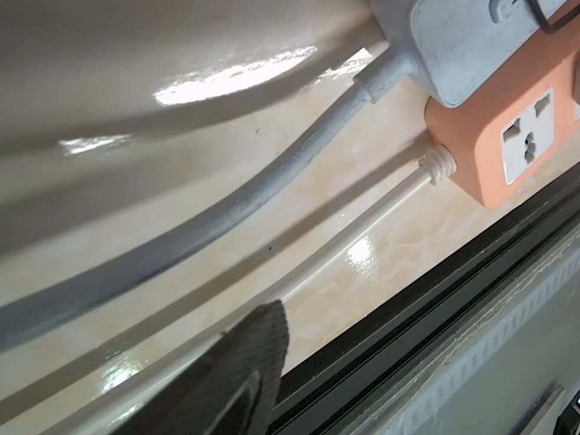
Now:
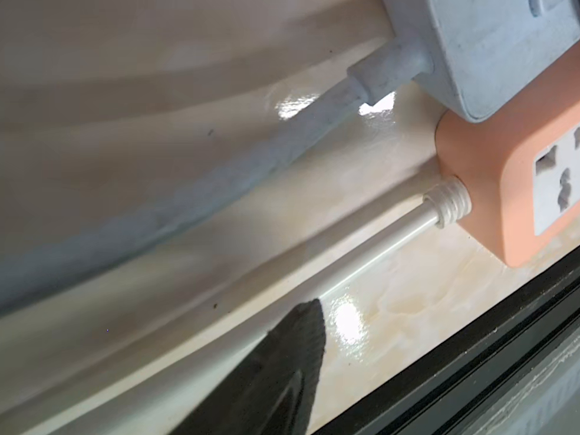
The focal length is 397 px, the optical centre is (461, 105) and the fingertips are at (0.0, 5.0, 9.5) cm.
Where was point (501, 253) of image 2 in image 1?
[481, 199]
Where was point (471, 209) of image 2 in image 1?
[456, 169]
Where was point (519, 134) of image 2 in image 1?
[488, 114]
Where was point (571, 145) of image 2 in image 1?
[532, 115]
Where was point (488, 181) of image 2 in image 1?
[466, 151]
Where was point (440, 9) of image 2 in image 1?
[420, 34]
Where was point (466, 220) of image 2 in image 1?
[453, 176]
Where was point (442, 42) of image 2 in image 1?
[423, 56]
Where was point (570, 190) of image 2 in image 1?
[535, 147]
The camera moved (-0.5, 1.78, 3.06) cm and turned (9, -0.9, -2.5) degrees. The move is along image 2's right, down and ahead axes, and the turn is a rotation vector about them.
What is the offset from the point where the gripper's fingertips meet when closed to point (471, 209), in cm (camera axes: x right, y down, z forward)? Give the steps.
Same point in image 1: (456, 169)
Lens distortion: small
Corrected for the turn = (456, 169) rotated by (-9, 0.9, 2.5) degrees = (458, 235)
Shift in y = 235 - 209 = 26 px
Pixels from centre = 235 - 105 = 130 px
Depth = (focal length × move down - pixels from centre × move ahead) / shift = (397 × 1.78 - 130 × 3.06) / 26 = (706.66 - 397.8) / 26 = 308.86 / 26 = 11.9 cm
Right of the camera ≈ 0.3 cm
Down from the camera ≈ 2.9 cm
Offset = (right, down, depth) - fingertips = (0.3, 2.9, 11.9) - (0.0, 5.0, 9.5) = (0.3, -2.1, 2.4) cm
If I closed now, would that point be between the fingertips? no
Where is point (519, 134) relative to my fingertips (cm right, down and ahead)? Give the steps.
Same point in image 1: (488, 114)
Lens distortion: small
Corrected for the turn = (488, 114) rotated by (-9, 0.9, 2.5) degrees = (493, 179)
Shift in y = 179 - 134 = 45 px
Pixels from centre = 179 - 105 = 74 px
Depth = (focal length × move down - pixels from centre × move ahead) / shift = (397 × 1.78 - 74 × 3.06) / 45 = (706.66 - 226.44) / 45 = 480.22 / 45 = 10.7 cm
Right of the camera = (x - centre x) × depth / focal length = (519 - 461) × 10.7 / 397 = 1.6 cm
Down from the camera = (y - centre y) × depth / focal length = (134 - 105) × 10.7 / 397 = 0.8 cm
Offset = (right, down, depth) - fingertips = (1.6, 0.8, 10.7) - (0.0, 5.0, 9.5) = (1.6, -4.2, 1.2) cm
If I closed now, would that point be between the fingertips? no
